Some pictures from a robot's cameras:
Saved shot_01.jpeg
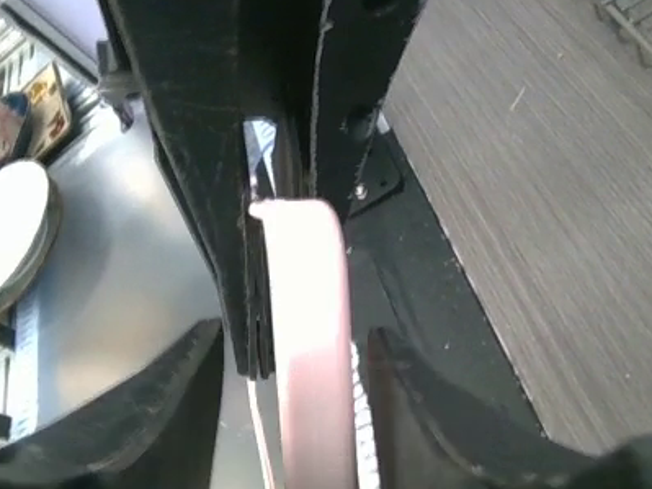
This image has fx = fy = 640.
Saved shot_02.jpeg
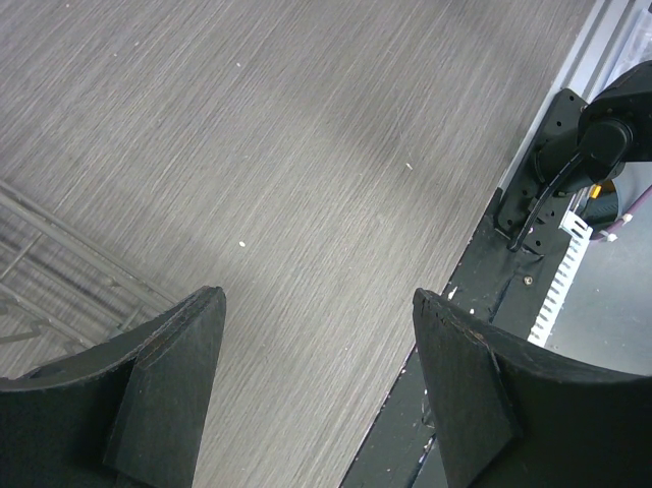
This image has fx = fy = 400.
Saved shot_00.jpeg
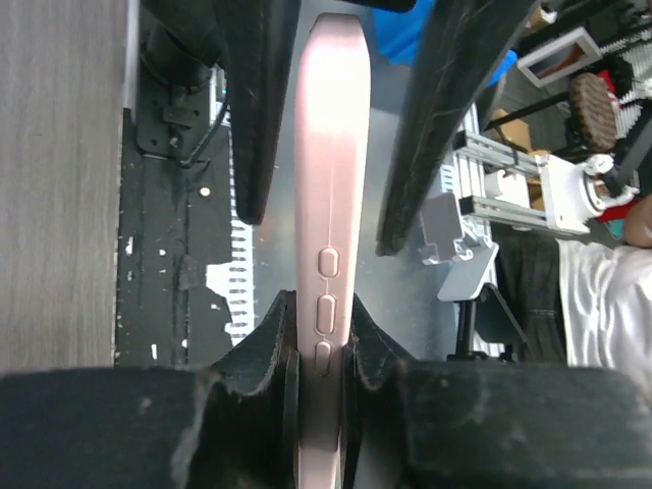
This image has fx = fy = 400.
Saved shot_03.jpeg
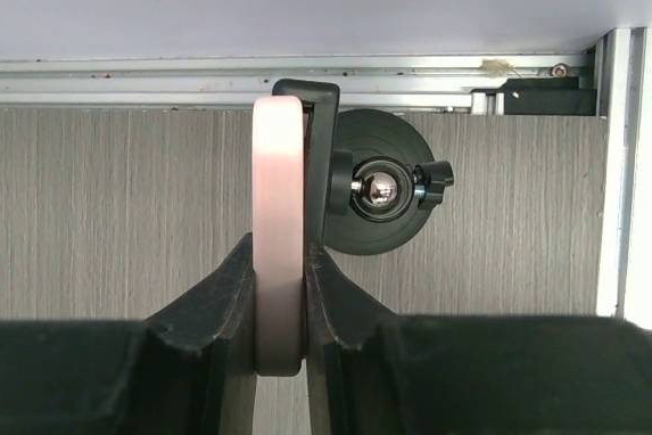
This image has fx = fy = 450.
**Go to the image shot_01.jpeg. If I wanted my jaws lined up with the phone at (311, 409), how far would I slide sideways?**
4 millimeters right

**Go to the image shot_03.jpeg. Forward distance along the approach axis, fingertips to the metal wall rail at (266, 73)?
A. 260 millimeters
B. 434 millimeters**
A

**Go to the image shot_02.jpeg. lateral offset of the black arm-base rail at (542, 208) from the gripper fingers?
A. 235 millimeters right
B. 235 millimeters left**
A

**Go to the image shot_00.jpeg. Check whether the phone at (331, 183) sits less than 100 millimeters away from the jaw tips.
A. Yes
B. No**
A

